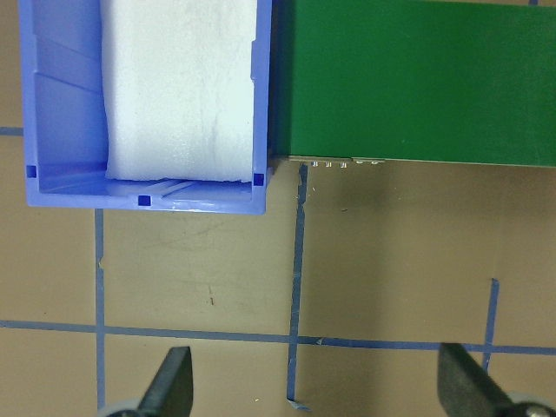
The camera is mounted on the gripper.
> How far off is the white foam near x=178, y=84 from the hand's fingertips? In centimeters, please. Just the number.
34.6
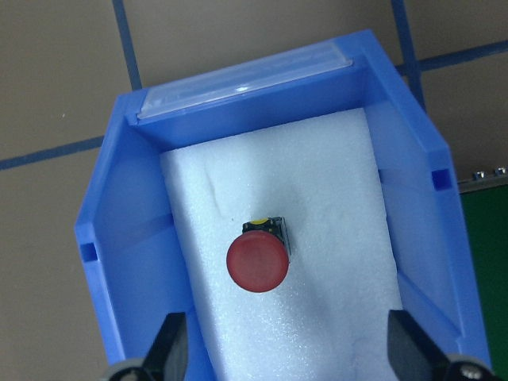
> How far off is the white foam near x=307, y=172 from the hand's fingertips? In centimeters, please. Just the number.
15.3
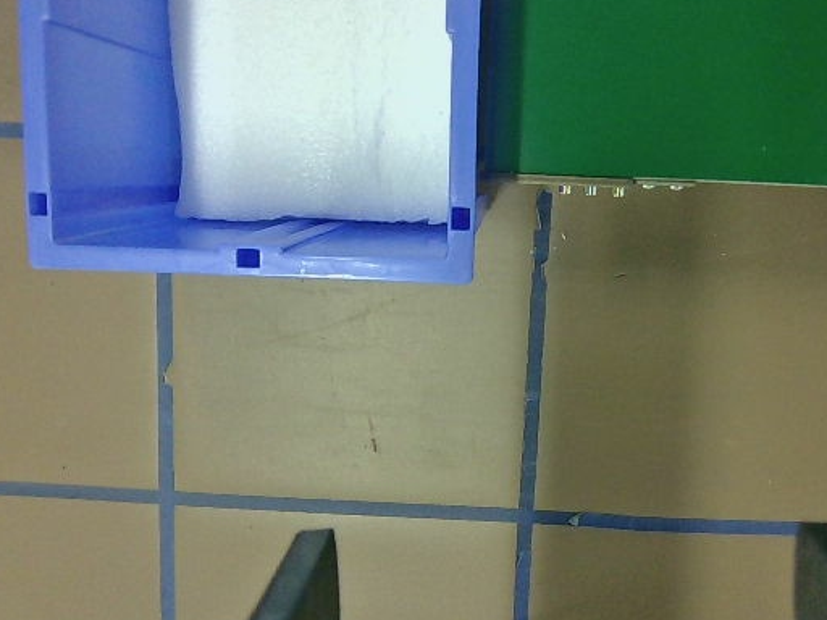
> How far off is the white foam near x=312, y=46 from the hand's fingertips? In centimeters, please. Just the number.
34.5
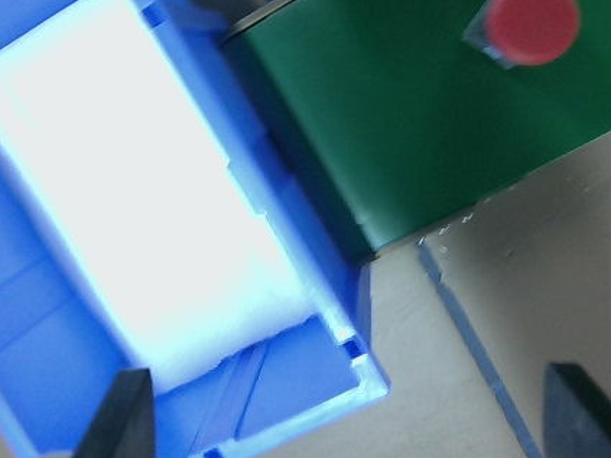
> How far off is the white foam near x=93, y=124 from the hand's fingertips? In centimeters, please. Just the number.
32.3
